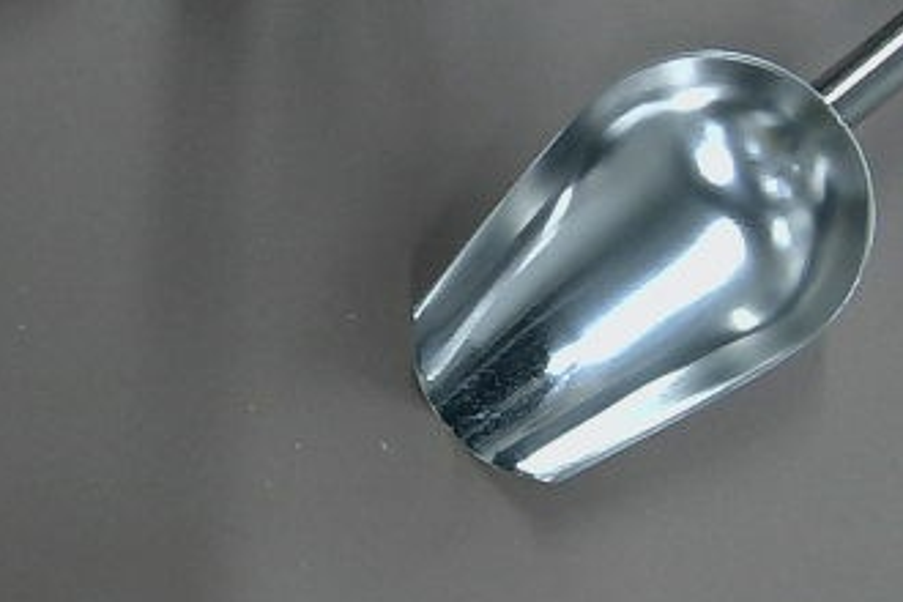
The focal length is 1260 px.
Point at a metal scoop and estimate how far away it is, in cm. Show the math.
Pixel: (677, 242)
Edges: (692, 53), (838, 309)
Apparent span = sqrt((838 - 692)**2 + (309 - 53)**2) = 295 px
Real span ~ 8.9 cm
Distance = focal length * real span / apparent span = 1260 * 8.9 / 295 = 38.0 cm
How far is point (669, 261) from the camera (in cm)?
39.1
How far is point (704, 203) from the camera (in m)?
0.394
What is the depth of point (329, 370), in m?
0.405
